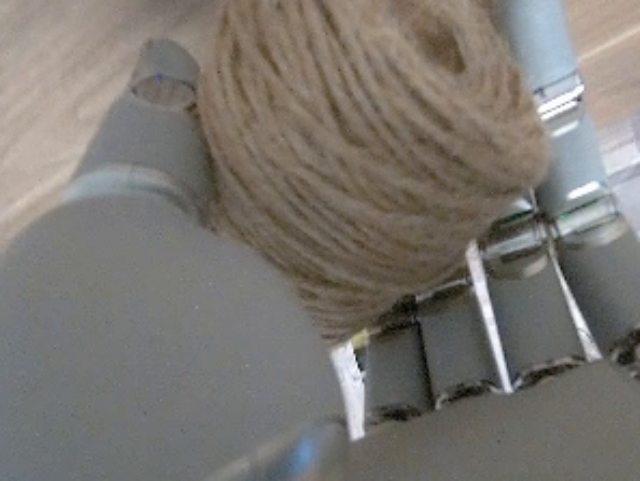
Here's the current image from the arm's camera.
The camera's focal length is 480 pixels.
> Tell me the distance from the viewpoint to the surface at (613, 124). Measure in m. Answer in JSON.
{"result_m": 0.453}
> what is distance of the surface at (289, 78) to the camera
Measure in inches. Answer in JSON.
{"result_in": 3.4}
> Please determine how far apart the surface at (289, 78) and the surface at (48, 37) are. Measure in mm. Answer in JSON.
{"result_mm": 160}
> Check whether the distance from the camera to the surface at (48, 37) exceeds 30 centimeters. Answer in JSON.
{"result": false}
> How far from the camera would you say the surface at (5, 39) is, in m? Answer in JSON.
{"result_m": 0.202}
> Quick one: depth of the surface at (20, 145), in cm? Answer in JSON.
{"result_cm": 25.9}
